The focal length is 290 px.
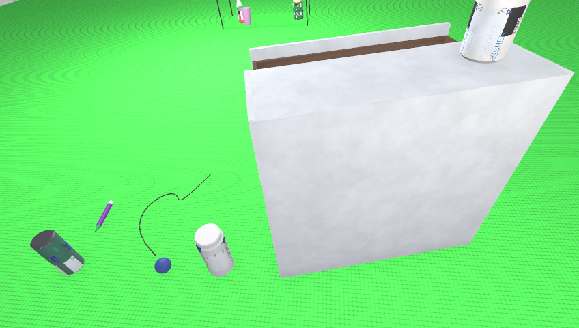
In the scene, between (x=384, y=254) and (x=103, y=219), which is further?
(x=103, y=219)

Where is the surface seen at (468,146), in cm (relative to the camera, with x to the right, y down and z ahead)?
(30.8, -3.0, 49.9)

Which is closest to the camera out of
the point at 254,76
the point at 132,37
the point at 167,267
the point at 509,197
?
the point at 254,76

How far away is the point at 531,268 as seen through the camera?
0.677 m

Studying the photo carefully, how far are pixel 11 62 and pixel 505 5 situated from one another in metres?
2.785

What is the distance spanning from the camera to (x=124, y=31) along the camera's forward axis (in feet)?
7.705

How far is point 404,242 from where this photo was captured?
26.90 inches

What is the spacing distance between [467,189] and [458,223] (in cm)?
11.9

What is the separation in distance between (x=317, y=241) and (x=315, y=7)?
2.372 meters

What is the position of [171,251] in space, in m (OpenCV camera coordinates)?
(-0.322, 0.237, 0.787)

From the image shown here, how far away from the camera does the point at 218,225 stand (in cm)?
84.0

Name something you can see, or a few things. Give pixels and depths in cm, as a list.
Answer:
- marker (104,215): 88.5 cm
- ball (162,265): 71.7 cm
- can (57,251): 70.0 cm

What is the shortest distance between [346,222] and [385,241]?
140mm

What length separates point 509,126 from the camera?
0.483 m

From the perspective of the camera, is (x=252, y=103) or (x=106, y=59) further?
(x=106, y=59)

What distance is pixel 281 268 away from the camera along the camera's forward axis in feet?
2.220

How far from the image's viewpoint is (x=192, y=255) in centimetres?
77.1

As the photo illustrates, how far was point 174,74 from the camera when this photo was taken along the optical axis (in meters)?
1.654
